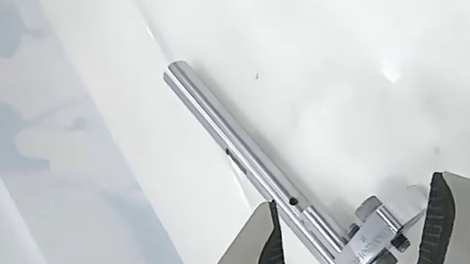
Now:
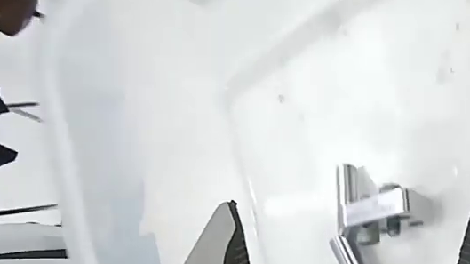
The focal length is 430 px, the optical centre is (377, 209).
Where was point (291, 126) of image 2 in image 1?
out of view
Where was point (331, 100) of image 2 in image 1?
out of view
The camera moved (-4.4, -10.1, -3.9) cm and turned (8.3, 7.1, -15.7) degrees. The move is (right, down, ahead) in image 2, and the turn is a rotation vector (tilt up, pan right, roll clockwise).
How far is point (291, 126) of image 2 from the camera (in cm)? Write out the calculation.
Same point in image 1: out of view, so can't triangulate
Depth by eye ≈ 22.9 cm
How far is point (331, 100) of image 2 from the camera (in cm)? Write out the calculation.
Same point in image 1: out of view, so can't triangulate
Depth by eye ≈ 21.1 cm
